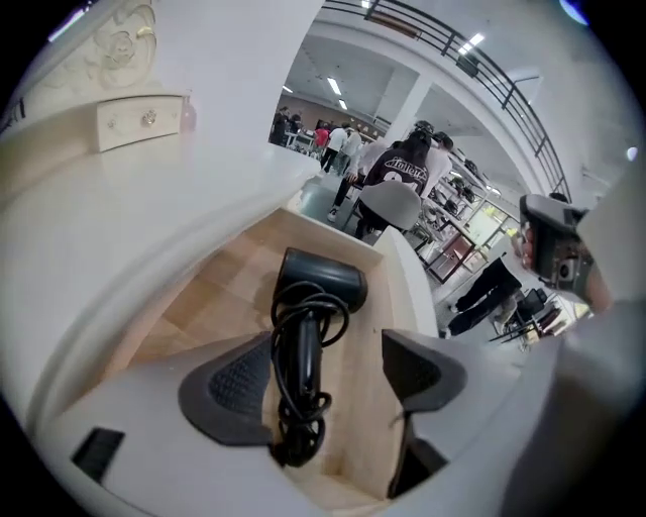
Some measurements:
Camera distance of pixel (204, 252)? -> 8.6 cm.
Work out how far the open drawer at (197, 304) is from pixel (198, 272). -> 5.5 cm.
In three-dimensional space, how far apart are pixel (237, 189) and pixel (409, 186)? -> 108.4 cm.
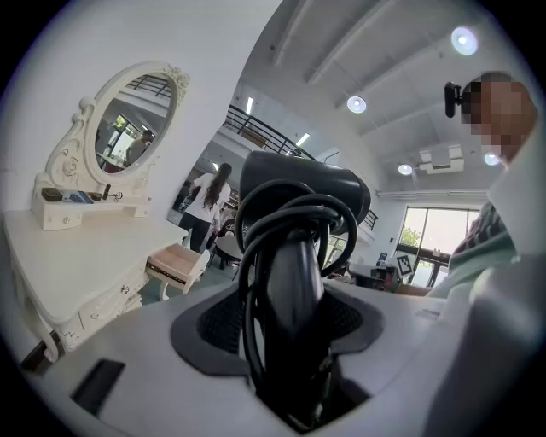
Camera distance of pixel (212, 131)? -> 132.9 cm.
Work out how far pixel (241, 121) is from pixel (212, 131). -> 292.4 cm.
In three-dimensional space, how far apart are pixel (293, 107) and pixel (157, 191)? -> 556.0 cm.
